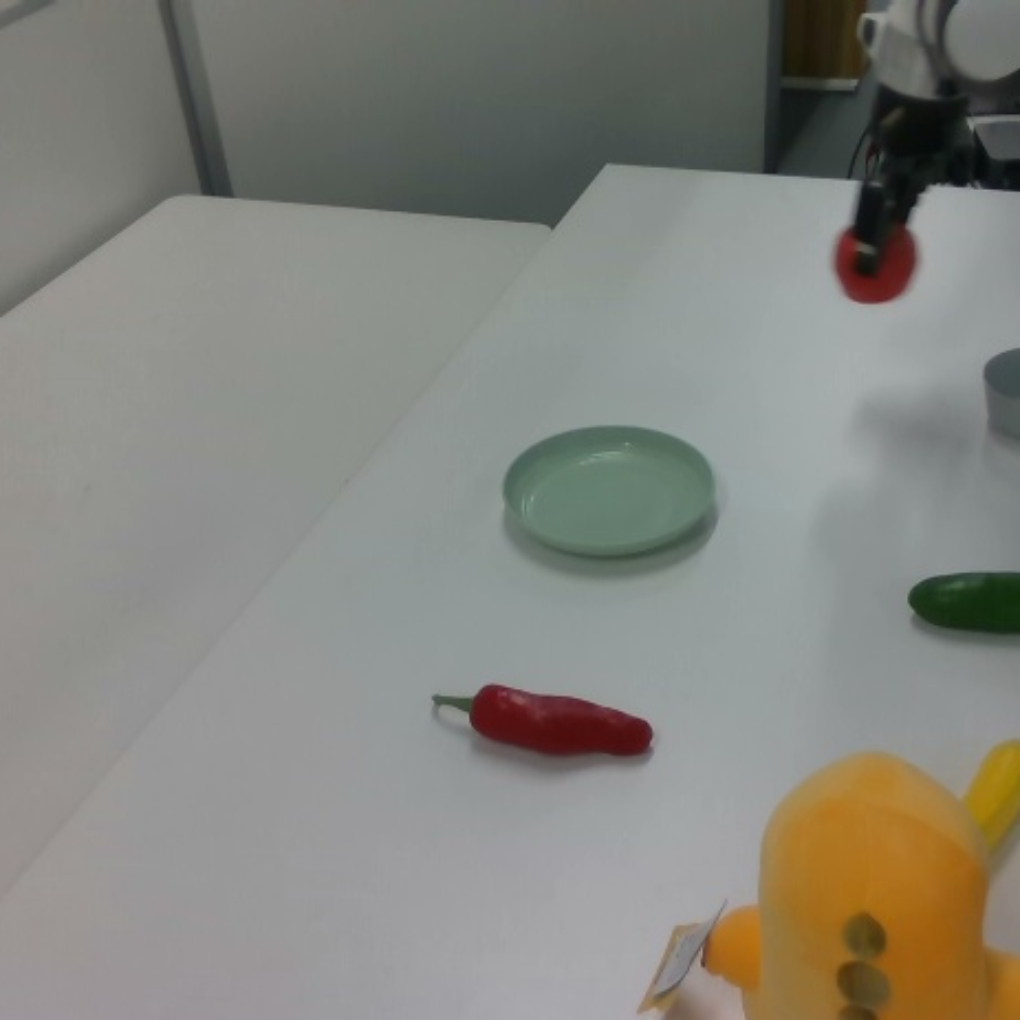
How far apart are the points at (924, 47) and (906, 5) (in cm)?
3.7
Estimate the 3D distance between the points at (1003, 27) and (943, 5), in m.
0.058
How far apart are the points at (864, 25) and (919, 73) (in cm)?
10.5
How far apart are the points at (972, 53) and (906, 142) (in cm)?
17.9
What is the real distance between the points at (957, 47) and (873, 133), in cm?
19.1
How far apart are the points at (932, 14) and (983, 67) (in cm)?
12.5
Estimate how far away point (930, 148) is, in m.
1.174
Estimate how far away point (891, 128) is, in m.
1.171
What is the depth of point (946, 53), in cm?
101.2
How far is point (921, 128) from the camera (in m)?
1.159
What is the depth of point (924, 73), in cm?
112.1
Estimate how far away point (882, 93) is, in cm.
117.0
